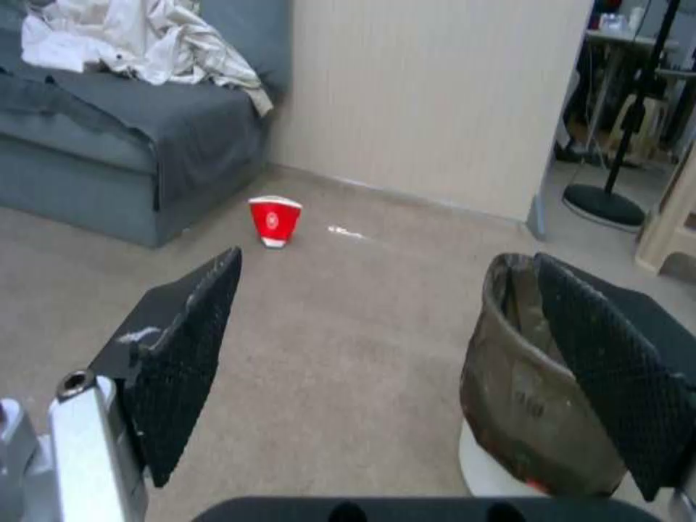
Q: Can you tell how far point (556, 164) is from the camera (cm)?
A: 250.5 cm
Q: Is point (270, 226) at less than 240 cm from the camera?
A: yes
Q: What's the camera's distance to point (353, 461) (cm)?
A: 57.7 cm
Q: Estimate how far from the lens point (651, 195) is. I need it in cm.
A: 228.1 cm
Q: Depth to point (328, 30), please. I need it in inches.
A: 55.1 in
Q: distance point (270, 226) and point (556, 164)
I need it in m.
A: 2.294 m
